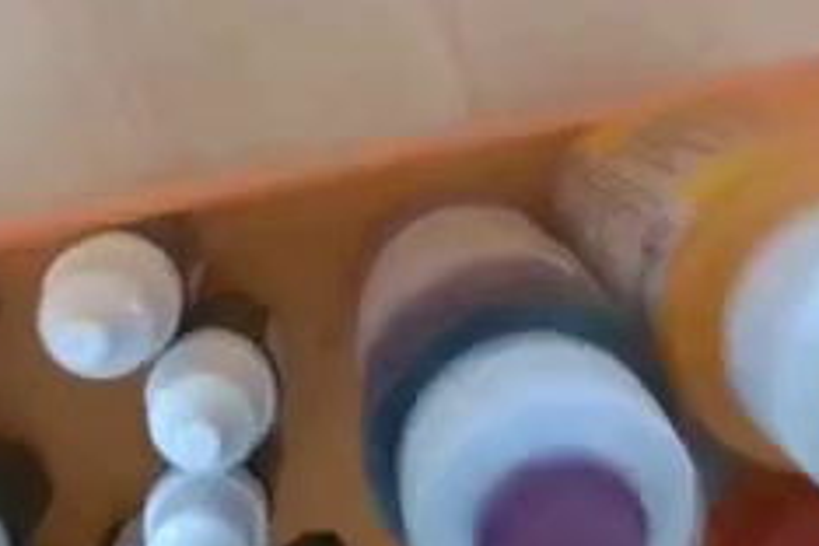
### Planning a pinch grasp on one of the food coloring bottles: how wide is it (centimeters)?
approx. 2 centimetres

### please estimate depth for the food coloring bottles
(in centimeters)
approx. 15 centimetres

